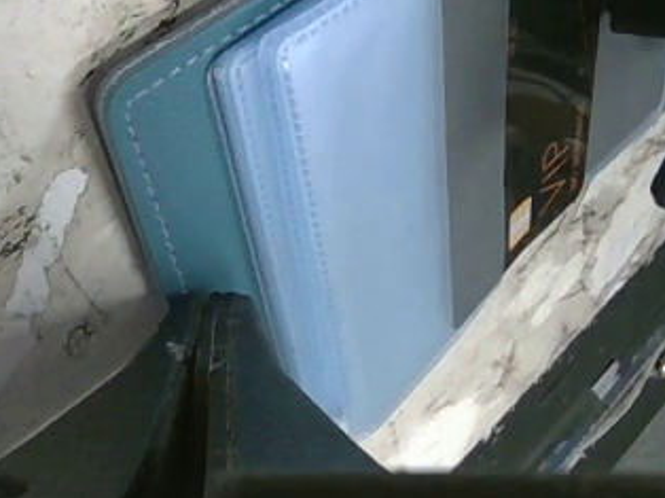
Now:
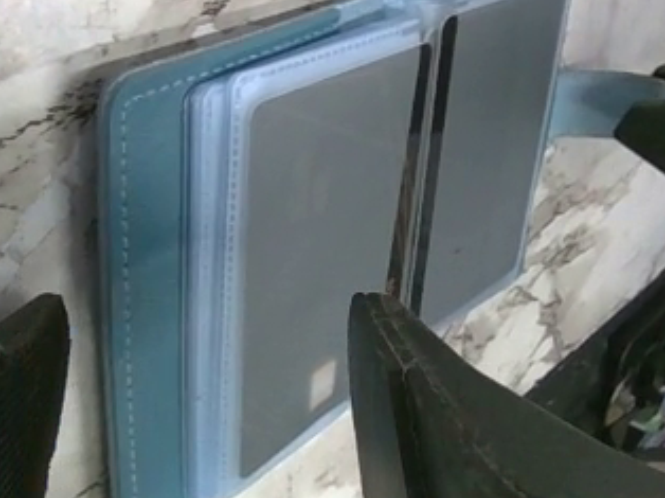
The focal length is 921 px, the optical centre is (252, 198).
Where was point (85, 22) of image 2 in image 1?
out of view
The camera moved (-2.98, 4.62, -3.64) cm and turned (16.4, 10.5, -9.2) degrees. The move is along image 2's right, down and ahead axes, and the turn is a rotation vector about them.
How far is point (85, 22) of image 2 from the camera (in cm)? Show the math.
In image 1: out of view, so can't triangulate
Depth ~ 13.9 cm
